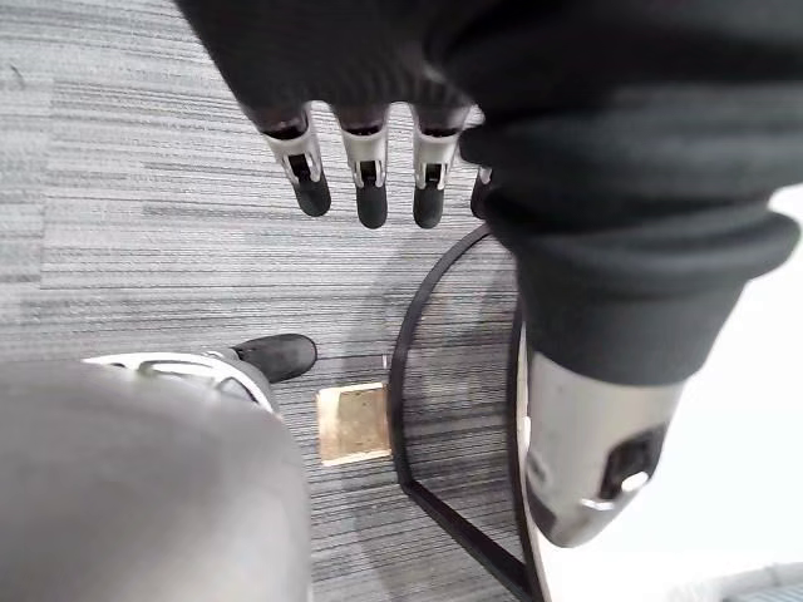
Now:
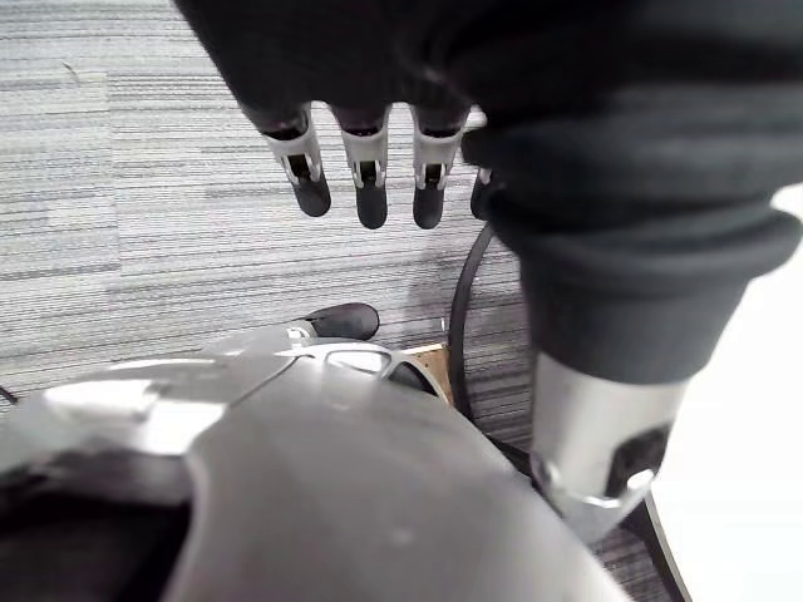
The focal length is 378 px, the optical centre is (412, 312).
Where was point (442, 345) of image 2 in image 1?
[382, 384]
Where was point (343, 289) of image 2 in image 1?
[282, 318]
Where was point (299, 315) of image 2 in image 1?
[230, 344]
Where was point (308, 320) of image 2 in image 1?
[236, 349]
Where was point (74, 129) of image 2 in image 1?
[12, 133]
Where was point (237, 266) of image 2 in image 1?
[169, 287]
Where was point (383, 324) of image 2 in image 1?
[321, 358]
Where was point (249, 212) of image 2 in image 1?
[188, 232]
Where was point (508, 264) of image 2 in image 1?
[455, 305]
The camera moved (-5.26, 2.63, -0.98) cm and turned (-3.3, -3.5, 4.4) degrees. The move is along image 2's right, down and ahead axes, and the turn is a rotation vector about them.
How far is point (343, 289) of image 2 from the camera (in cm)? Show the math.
In image 1: (282, 318)
Lens distortion: small
Without the rotation = (282, 318) rotated by (3.3, 3.5, -4.4) degrees = (307, 305)
Shift in x = 307 - 343 = -36 px
Pixels from centre = 307 - 412 = -105 px
Depth = (focal length * move right - pixels from centre * move ahead) / shift = (378 * (-5.26) - (-105) * (-0.98)) / (-36) = (-1988.28 - 102.9) / (-36) = -2091.18 / (-36) = 58.1 cm
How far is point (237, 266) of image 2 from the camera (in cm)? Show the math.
In image 1: (169, 287)
Lens distortion: small
Without the rotation = (169, 287) rotated by (3.3, 3.5, -4.4) degrees = (198, 284)
Shift in x = 198 - 237 = -39 px
Pixels from centre = 198 - 412 = -214 px
Depth = (focal length * move right - pixels from centre * move ahead) / shift = (378 * (-5.26) - (-214) * (-0.98)) / (-39) = (-1988.28 - 209.72) / (-39) = -2198 / (-39) = 56.4 cm
